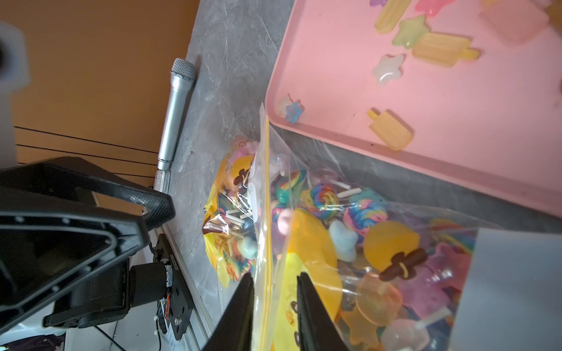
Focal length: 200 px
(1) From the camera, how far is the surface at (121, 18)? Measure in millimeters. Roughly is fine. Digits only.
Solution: 441
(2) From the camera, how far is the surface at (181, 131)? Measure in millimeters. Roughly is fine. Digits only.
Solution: 454
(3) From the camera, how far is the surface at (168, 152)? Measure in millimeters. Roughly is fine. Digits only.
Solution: 454
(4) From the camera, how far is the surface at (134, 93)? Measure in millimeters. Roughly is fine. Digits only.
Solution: 499
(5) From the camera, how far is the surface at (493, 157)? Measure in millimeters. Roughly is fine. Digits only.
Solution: 105
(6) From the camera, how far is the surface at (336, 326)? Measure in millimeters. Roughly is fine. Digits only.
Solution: 113
